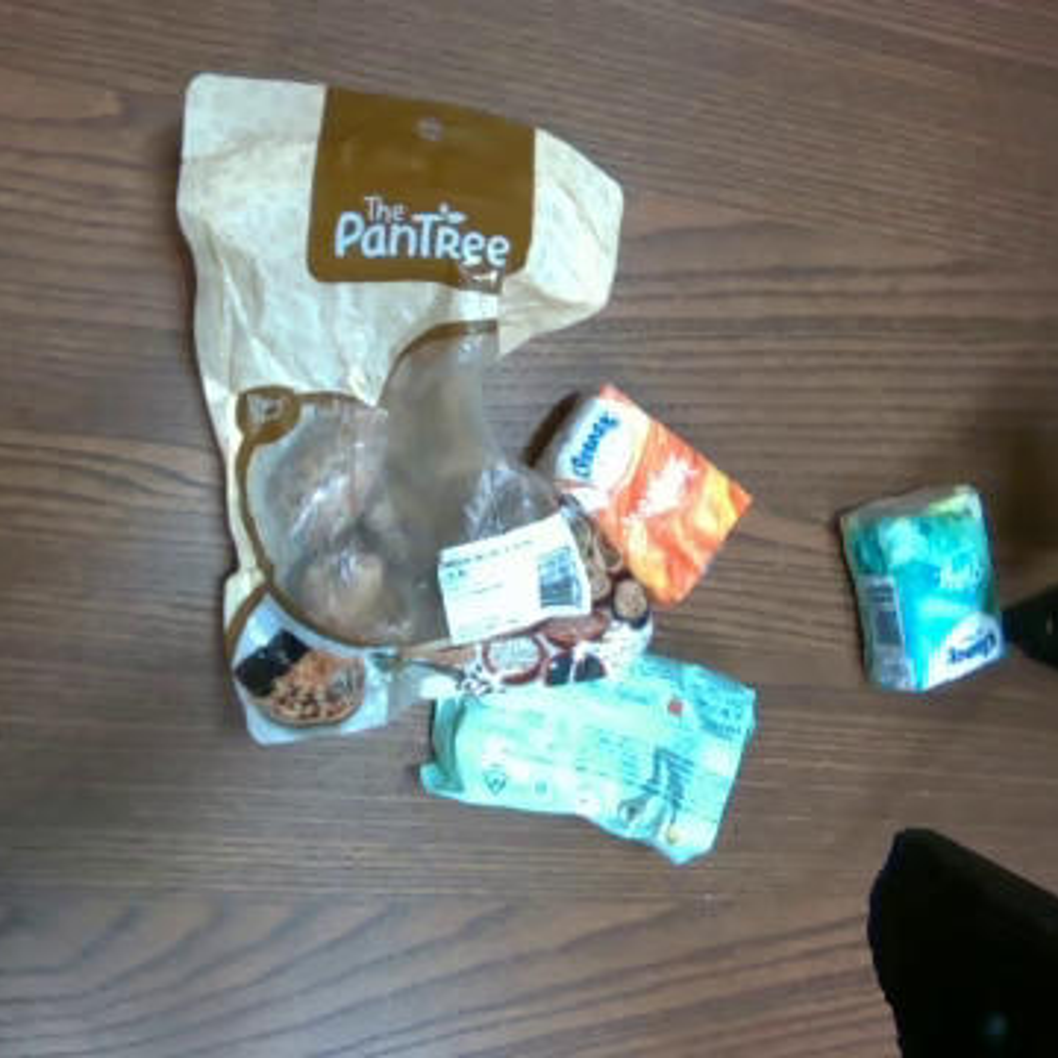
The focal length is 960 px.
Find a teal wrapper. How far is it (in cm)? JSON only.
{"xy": [918, 548], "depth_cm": 36.8}
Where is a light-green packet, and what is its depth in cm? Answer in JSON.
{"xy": [609, 750], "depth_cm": 34.5}
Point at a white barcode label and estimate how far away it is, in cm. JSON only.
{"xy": [512, 577], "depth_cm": 30.9}
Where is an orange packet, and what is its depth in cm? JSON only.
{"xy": [662, 501], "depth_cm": 35.1}
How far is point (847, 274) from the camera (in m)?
0.406
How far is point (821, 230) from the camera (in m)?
0.402
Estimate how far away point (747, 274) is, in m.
0.394
